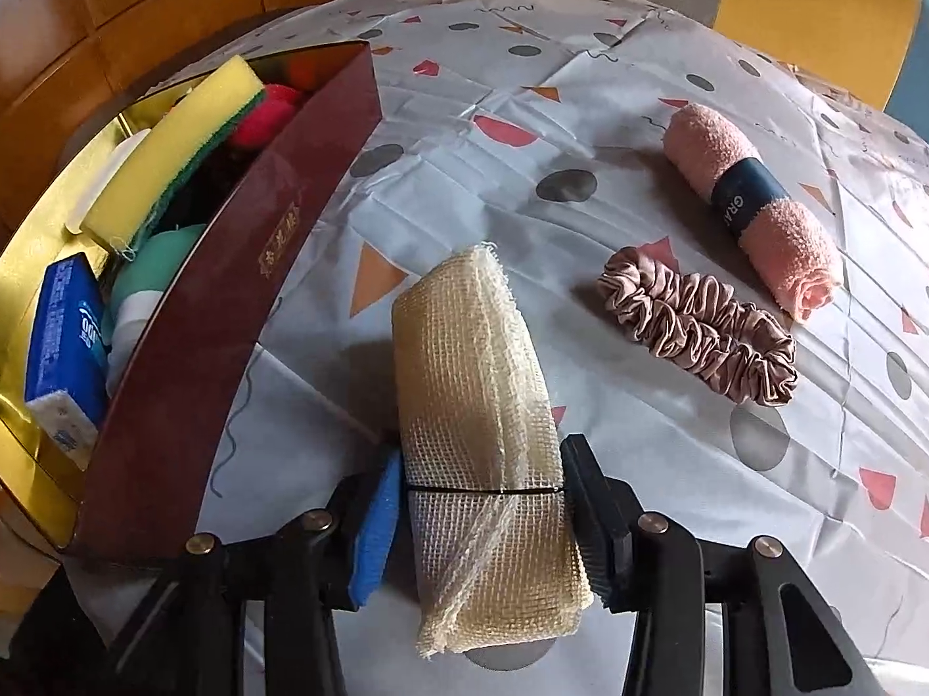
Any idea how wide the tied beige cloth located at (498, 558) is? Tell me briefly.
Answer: Somewhere near 39 mm.
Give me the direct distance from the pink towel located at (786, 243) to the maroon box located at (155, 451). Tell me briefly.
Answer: 243 mm
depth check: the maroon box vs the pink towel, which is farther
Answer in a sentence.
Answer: The more distant is the pink towel.
